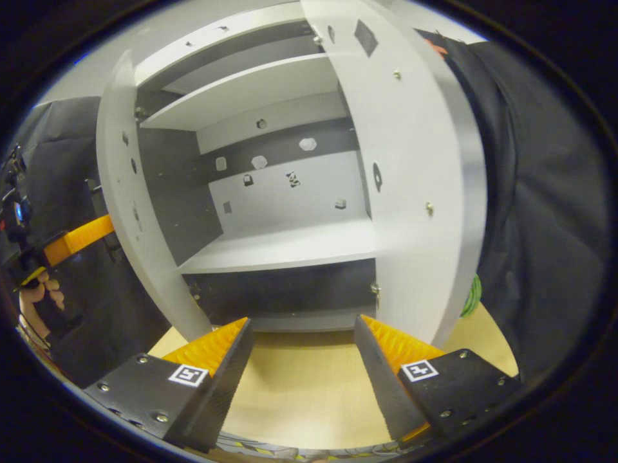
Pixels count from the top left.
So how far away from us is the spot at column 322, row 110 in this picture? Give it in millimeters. Roughly 503 mm from the viewpoint.
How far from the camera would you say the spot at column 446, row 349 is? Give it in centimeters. 41.9 cm, roughly.
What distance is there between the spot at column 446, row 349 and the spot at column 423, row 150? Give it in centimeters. About 65.2 cm.
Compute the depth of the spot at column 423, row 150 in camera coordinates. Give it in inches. I'd estimate 4.6 in.
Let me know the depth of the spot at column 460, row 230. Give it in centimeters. I'd say 9.5 cm.
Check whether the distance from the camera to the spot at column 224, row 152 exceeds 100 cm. nope
